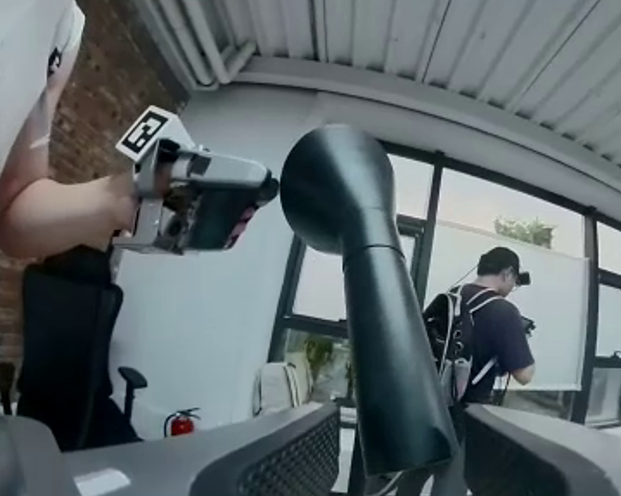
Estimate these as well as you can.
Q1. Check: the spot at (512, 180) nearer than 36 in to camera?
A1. no

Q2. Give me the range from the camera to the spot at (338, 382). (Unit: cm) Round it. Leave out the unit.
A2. 166

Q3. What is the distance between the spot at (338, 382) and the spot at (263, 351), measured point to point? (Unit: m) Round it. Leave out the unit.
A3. 0.54

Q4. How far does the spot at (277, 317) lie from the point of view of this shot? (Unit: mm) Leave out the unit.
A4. 1799

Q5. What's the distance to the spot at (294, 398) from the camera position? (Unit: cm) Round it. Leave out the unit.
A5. 142

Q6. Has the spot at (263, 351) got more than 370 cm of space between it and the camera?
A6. no

